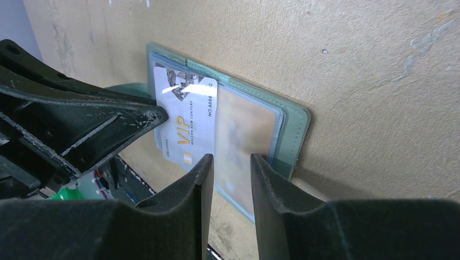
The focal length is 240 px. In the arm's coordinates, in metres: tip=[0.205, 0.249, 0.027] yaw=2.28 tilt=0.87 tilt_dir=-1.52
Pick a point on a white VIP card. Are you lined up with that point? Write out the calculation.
White VIP card: at (186, 90)
Going straight down, the gripper lands at: (247, 149)
Error right in the image ≈ -0.052 m
Error up in the image ≈ 0.034 m
Image right, in the arm's axes = (cos(yaw), sin(yaw)) = (cos(2.28), sin(2.28)) = (-0.651, 0.759)
Image up, in the arm's axes = (-sin(yaw), cos(yaw)) = (-0.759, -0.651)
Move = error right × image right + error up × image up = -0.052 × (-0.651, 0.759) + 0.034 × (-0.759, -0.651) = (0.008, -0.062) m
New position = tip + move = (0.205, 0.249) + (0.008, -0.062) = (0.213, 0.187) m
Distance to move = √(0.008² + (-0.062)²) = 0.063 m
Lined up (within 0.02 m)? 0.063 ≥ 0.02, so no
